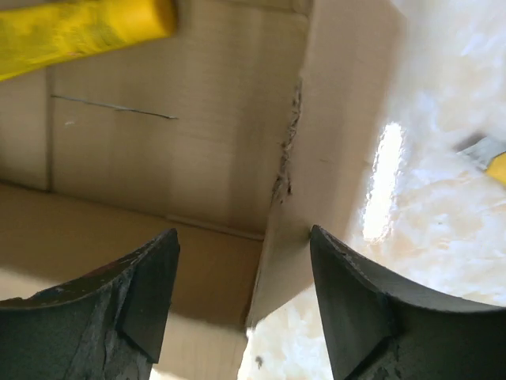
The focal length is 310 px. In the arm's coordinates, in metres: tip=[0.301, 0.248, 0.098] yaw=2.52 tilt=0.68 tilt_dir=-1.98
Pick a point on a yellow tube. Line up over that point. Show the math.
Yellow tube: at (41, 36)
Going straight down, the gripper lands at: (265, 196)
Gap right in the picture ≈ -0.144 m
Gap up in the picture ≈ 0.106 m
Picture right, in the arm's axes = (cos(yaw), sin(yaw)) = (cos(2.52), sin(2.52)) = (-0.813, 0.582)
Picture up, in the arm's axes = (-sin(yaw), cos(yaw)) = (-0.582, -0.813)
Move = gap right × picture right + gap up × picture up = -0.144 × (-0.813, 0.582) + 0.106 × (-0.582, -0.813) = (0.055, -0.170) m
Goal = tip + move = (0.301, 0.248) + (0.055, -0.170) = (0.356, 0.078) m
Length of the move = √(0.055² + (-0.170)²) = 0.179 m
Lined up to begin with (within 0.02 m)? 0.179 ≥ 0.02, so no
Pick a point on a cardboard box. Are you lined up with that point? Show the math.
Cardboard box: at (255, 164)
Going straight down, the gripper lands at: (265, 196)
Gap right in the picture ≈ -0.007 m
Gap up in the picture ≈ 0.023 m
Picture right, in the arm's axes = (cos(yaw), sin(yaw)) = (cos(2.52), sin(2.52)) = (-0.813, 0.582)
Picture up, in the arm's axes = (-sin(yaw), cos(yaw)) = (-0.582, -0.813)
Move = gap right × picture right + gap up × picture up = -0.007 × (-0.813, 0.582) + 0.023 × (-0.582, -0.813) = (-0.008, -0.023) m
Goal = tip + move = (0.301, 0.248) + (-0.008, -0.023) = (0.293, 0.225) m
Length of the move = √((-0.008)² + (-0.023)²) = 0.024 m
Lined up (within 0.02 m)? 0.024 ≥ 0.02, so no
